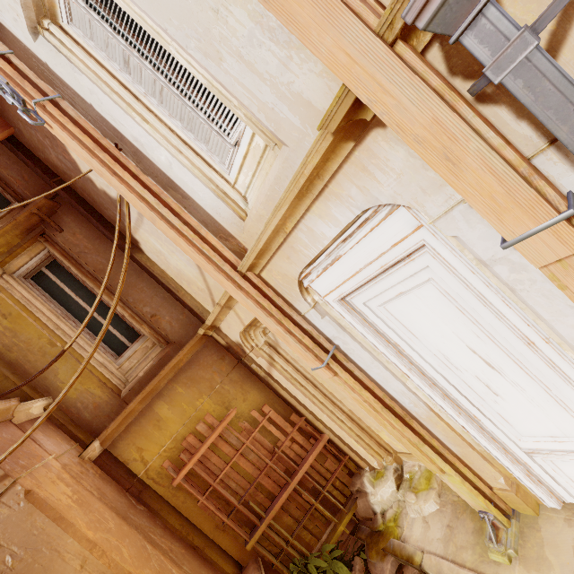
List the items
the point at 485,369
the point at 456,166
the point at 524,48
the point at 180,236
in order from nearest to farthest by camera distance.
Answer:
the point at 524,48 → the point at 456,166 → the point at 485,369 → the point at 180,236

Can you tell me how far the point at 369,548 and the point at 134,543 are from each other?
3.63m

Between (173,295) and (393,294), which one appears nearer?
(393,294)

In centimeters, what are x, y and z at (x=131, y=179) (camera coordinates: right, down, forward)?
(-175, -121, 324)

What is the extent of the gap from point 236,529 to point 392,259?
520 cm

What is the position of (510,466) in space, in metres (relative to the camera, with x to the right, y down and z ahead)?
(2.56, 2.06, 3.28)

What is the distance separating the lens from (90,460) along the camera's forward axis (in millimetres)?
4508

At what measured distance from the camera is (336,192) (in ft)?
7.19

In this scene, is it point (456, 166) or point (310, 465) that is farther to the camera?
point (310, 465)

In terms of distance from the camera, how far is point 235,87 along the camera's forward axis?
2.32 m

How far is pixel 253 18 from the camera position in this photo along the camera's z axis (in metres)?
1.94

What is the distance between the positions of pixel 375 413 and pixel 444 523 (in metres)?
2.39

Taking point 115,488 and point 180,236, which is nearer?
point 180,236

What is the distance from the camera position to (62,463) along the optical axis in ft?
13.1

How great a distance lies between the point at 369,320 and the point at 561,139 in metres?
2.29

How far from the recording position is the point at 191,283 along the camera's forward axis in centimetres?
516

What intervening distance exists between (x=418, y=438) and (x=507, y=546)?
62.5 inches

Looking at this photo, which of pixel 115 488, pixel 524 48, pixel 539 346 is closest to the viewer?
pixel 524 48

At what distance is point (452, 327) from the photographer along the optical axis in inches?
105

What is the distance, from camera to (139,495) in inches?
181

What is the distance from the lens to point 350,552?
16.5ft

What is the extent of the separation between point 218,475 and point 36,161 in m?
6.55

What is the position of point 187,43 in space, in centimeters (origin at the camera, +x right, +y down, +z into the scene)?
(-80, -196, 230)
